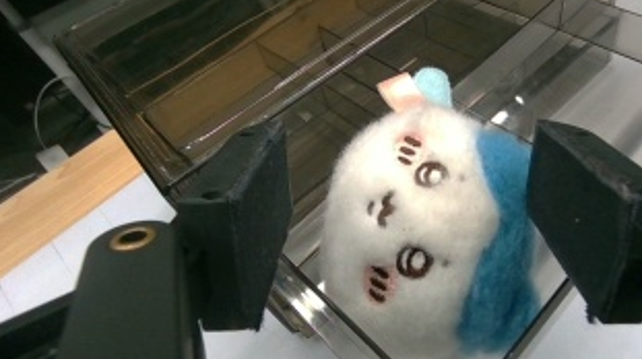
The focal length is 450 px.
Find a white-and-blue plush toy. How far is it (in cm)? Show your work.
Pixel: (426, 248)
Opposite edges: (324, 218), (524, 207)
Span in pixels = √((524 − 324)² + (218 − 207)²) = 200 px
Physical span ≈ 4.6 cm
Depth = focal length × physical span / span in pixels = 450 × 4.6 / 200 = 10.3 cm
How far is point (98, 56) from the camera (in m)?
0.19
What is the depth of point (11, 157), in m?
1.26
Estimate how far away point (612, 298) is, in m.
0.08
